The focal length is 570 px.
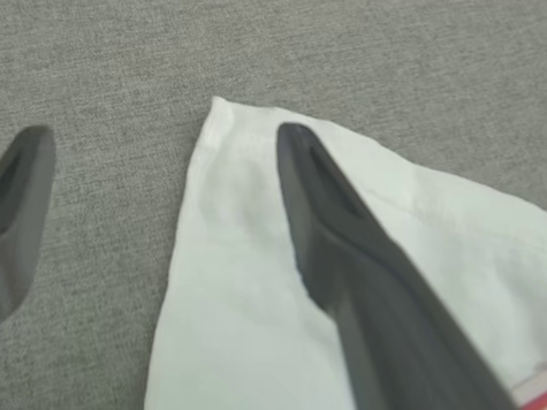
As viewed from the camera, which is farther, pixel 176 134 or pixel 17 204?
pixel 176 134

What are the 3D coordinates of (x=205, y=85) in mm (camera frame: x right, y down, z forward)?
(-23, -41, 194)

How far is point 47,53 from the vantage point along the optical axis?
178mm

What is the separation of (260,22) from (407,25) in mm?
60

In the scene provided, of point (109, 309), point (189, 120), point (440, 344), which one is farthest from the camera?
point (189, 120)

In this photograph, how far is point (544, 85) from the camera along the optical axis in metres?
0.24

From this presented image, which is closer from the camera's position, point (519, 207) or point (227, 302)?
point (227, 302)

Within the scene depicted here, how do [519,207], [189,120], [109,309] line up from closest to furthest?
[109,309] → [189,120] → [519,207]

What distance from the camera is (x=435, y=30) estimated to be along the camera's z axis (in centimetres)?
23.5

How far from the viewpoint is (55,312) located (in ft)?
0.53

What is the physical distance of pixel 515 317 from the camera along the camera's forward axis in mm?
206

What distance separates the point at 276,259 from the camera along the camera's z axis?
0.18 metres

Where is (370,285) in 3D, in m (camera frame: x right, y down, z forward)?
(0.012, 0.010, 0.079)

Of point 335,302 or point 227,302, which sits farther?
point 227,302

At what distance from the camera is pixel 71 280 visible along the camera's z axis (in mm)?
164

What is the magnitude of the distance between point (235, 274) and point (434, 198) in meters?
0.07

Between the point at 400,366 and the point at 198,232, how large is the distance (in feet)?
0.37

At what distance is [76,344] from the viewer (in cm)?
16.1

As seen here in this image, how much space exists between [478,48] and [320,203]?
0.18 metres

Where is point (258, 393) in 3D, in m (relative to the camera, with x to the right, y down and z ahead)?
(-0.005, 0.053, 0.175)

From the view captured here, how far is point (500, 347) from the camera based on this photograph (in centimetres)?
20.0

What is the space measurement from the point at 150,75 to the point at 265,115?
42 mm
